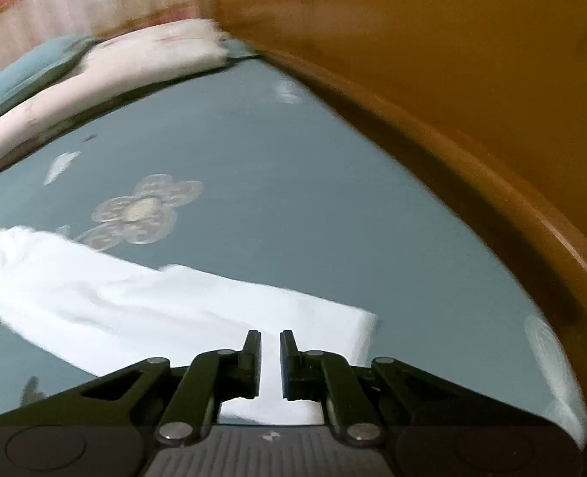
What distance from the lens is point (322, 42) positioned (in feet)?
1.388

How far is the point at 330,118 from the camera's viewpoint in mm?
424

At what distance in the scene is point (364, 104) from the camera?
338mm

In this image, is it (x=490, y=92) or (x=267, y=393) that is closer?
(x=267, y=393)

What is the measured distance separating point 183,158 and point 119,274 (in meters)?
0.207

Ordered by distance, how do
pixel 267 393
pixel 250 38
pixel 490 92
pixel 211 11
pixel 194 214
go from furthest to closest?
pixel 211 11 > pixel 250 38 > pixel 194 214 > pixel 490 92 > pixel 267 393

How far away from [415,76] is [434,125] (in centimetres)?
5.9

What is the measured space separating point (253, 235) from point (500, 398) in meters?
0.235

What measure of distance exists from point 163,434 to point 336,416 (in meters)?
0.035

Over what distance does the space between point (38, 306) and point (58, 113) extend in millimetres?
699

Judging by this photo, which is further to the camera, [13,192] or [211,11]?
[211,11]

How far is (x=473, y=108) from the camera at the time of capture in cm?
21.5

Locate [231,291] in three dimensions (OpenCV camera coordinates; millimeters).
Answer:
(-46, 39, 231)

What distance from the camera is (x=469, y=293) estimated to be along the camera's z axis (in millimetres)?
205

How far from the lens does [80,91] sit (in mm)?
654

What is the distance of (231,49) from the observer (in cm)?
77.4

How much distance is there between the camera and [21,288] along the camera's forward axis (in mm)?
280

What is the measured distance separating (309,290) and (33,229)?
1.440 feet

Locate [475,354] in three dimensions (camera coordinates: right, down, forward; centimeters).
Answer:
(12.0, 7.2, 17.3)

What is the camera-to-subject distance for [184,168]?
0.393 m

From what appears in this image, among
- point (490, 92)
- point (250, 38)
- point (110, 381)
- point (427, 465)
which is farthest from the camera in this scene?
point (250, 38)

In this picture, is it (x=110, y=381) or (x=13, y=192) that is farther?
(x=13, y=192)

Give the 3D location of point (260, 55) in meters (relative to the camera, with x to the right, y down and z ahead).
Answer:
(-0.080, -0.496, 0.758)
